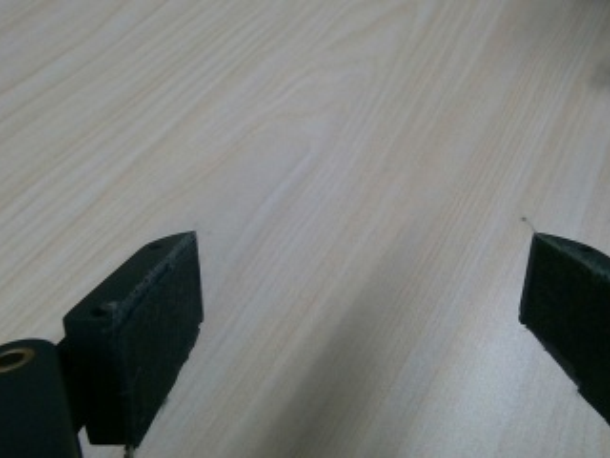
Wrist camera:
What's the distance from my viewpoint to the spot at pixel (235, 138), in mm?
195
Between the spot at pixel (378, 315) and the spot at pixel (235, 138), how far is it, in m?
0.104
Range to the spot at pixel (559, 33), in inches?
9.4
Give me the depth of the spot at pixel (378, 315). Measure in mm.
160
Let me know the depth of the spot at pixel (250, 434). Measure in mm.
141
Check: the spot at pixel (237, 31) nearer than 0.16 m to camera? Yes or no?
no
